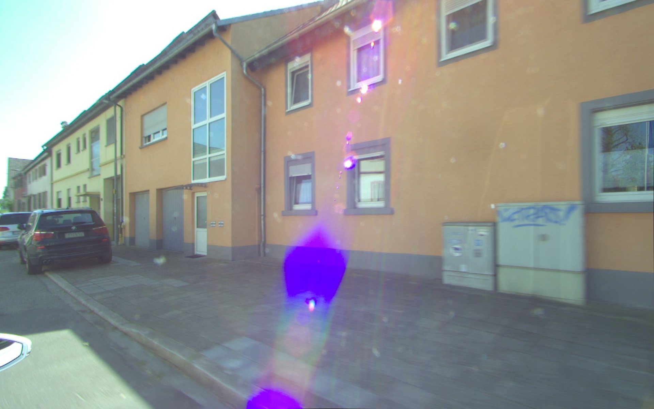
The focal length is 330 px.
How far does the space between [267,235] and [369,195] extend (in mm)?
3785

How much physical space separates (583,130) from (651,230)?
1.63 m

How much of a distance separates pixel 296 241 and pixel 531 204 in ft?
19.3

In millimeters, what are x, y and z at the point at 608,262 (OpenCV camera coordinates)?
(4188, 735, 4976)

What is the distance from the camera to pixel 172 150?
12347 millimetres

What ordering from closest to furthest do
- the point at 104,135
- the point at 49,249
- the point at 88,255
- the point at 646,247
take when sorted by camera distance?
the point at 646,247
the point at 49,249
the point at 88,255
the point at 104,135

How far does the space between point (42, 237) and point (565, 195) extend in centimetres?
1154

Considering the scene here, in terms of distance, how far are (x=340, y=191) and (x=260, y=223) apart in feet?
10.6

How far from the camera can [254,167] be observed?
10276mm

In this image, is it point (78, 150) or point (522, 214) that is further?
point (78, 150)

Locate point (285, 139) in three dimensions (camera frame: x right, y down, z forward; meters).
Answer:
(-1.24, -2.01, 9.84)

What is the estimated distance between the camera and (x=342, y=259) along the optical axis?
27.2 ft

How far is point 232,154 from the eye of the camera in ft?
31.9

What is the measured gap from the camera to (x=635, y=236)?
15.7 feet

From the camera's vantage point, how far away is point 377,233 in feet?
25.2

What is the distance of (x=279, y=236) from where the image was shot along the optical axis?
32.7 ft

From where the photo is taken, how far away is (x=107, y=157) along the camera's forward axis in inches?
687

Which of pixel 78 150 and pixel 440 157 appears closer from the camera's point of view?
pixel 440 157

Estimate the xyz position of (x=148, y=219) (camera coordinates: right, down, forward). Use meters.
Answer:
(-7.70, 0.37, 14.38)

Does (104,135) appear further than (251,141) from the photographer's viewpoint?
Yes

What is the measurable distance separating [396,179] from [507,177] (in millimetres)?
2215

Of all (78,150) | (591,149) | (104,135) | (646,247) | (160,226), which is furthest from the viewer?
(78,150)

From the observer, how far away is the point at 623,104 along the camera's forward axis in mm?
4892
